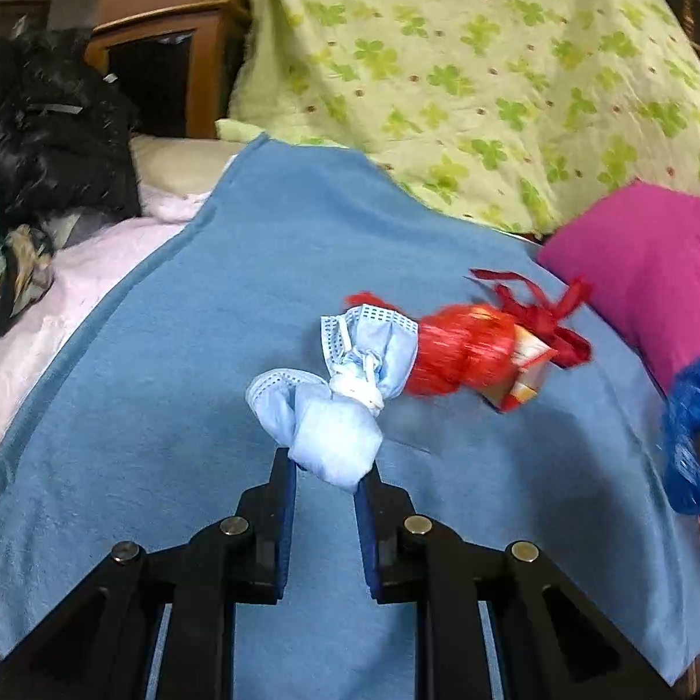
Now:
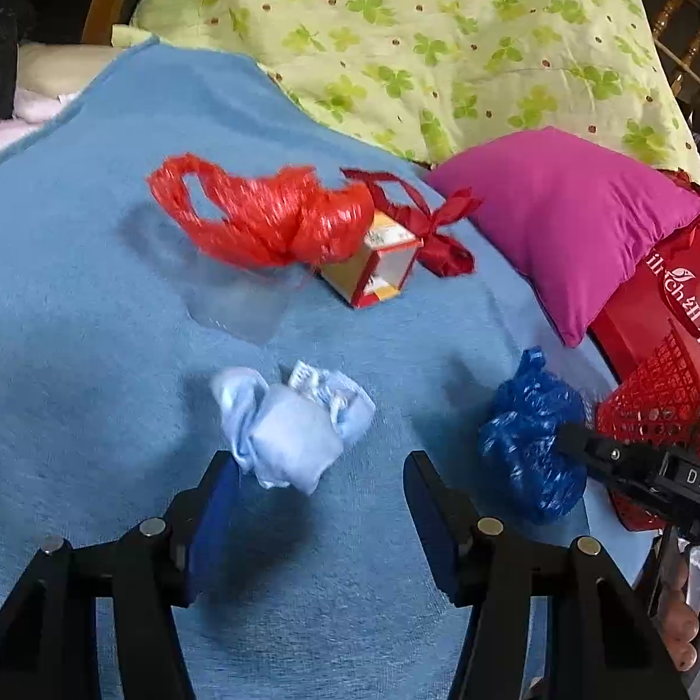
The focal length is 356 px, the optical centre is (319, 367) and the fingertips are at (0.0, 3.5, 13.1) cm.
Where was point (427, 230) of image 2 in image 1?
[552, 328]
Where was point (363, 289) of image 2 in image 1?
[508, 395]
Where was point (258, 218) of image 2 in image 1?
[440, 358]
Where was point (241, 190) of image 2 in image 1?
[425, 334]
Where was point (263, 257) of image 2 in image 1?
[441, 388]
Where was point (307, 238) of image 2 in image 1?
[476, 371]
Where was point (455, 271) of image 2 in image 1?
[576, 362]
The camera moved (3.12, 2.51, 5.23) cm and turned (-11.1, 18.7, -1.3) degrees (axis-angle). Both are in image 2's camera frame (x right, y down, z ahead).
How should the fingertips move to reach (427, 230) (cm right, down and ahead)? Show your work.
In image 1: (552, 328)
Lens distortion: too large to triangulate
Estimated depth ≈ 29.8 cm
Right of the camera ≈ 9.9 cm
Down from the camera ≈ -12.6 cm
From the fingertips = (right, down, depth) - fingertips = (9.9, -12.6, 29.8) - (0.0, 3.5, 13.1) = (9.9, -16.1, 16.7) cm
Would closing now pinch that exact spot? no
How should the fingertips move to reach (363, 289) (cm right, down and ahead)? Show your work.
In image 1: (508, 395)
Lens distortion: too large to triangulate
Estimated depth ≈ 22.1 cm
Right of the camera ≈ 2.8 cm
Down from the camera ≈ -5.0 cm
From the fingertips = (right, down, depth) - fingertips = (2.8, -5.0, 22.1) - (0.0, 3.5, 13.1) = (2.8, -8.5, 9.0) cm
Would closing now pinch that exact spot? no
